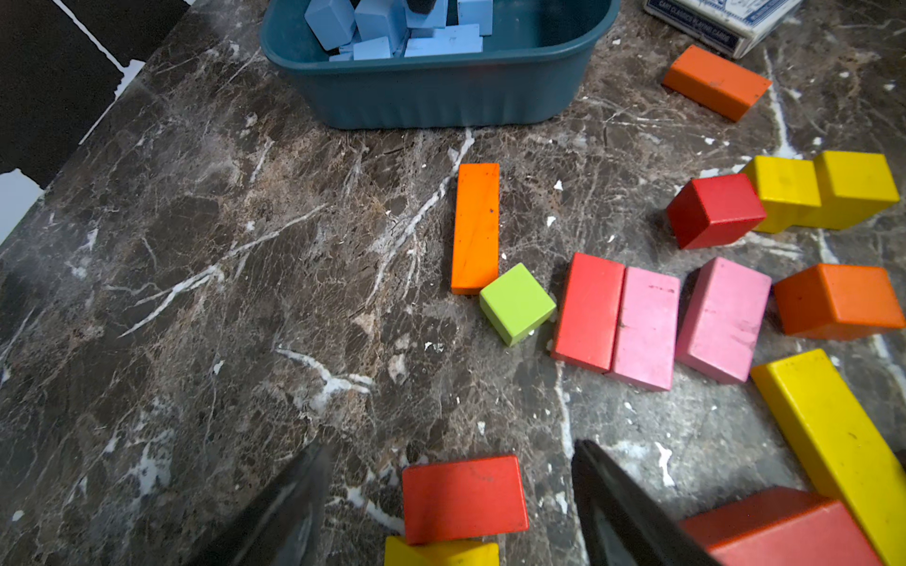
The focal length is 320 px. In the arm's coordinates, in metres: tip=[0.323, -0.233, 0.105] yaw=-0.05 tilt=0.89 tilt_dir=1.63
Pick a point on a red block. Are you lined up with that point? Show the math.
Red block: pixel (464, 500)
Going straight down, the gripper lands at: (468, 440)
Gap right in the picture ≈ -0.002 m
Gap up in the picture ≈ -0.024 m
Picture right, in the arm's axes = (cos(yaw), sin(yaw)) = (cos(-0.05), sin(-0.05)) = (0.999, -0.050)
Picture up, in the arm's axes = (-sin(yaw), cos(yaw)) = (0.050, 0.999)
Move = gap right × picture right + gap up × picture up = -0.002 × (0.999, -0.050) + (-0.024) × (0.050, 0.999) = (-0.003, -0.024) m
New position = tip + move = (0.323, -0.233) + (-0.003, -0.024) = (0.320, -0.257) m
Length of the move = √((-0.003)² + (-0.024)²) = 0.024 m
Lined up (within 0.02 m)? 0.024 ≥ 0.02, so no
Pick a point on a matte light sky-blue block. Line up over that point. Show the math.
Matte light sky-blue block: pixel (341, 24)
Going straight down, the gripper lands at: (468, 440)
Gap right in the picture ≈ -0.094 m
Gap up in the picture ≈ 0.302 m
Picture right, in the arm's axes = (cos(yaw), sin(yaw)) = (cos(-0.05), sin(-0.05)) = (0.999, -0.050)
Picture up, in the arm's axes = (-sin(yaw), cos(yaw)) = (0.050, 0.999)
Move = gap right × picture right + gap up × picture up = -0.094 × (0.999, -0.050) + 0.302 × (0.050, 0.999) = (-0.079, 0.306) m
New position = tip + move = (0.323, -0.233) + (-0.079, 0.306) = (0.244, 0.073) m
Length of the move = √((-0.079)² + 0.306²) = 0.316 m
Lined up to begin with (within 0.02 m)? 0.316 ≥ 0.02, so no
